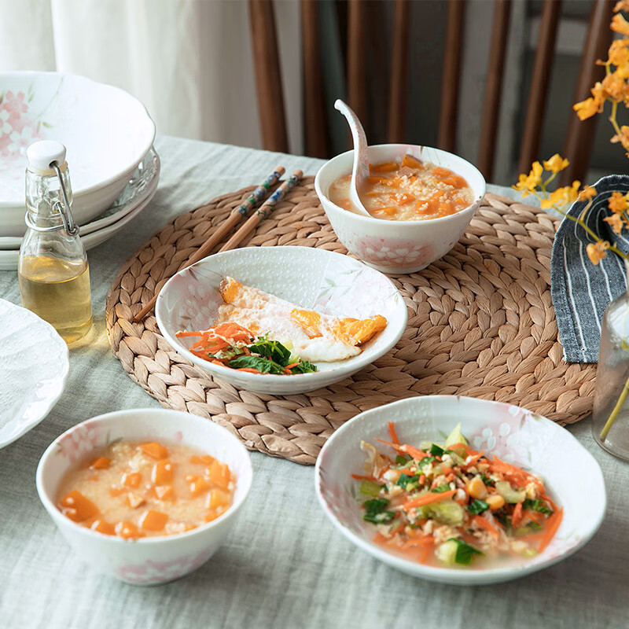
Input: Who's closer to the camera, the woven straw placemat at pixel (x=432, y=354) or the pair of wooden chopsticks at pixel (x=235, y=221)?
Output: woven straw placemat
Input: Judging from the image, how far is the pair of wooden chopsticks at pixel (x=235, y=221) from the glass oil bottle at pixel (x=53, y=247) in cm? Just the number.
Output: 19.0
Input: In this picture, how far from the camera is the fried egg at pixel (x=296, y=323) in cm? Just the number.
Output: 84.0
Input: The glass oil bottle at pixel (x=53, y=247) closer than 37 cm to the lens?
Output: Nope
Input: The soup bowl with pumpkin at pixel (x=401, y=205) is how far from the camera in cm? Just the number.
Output: 92.4
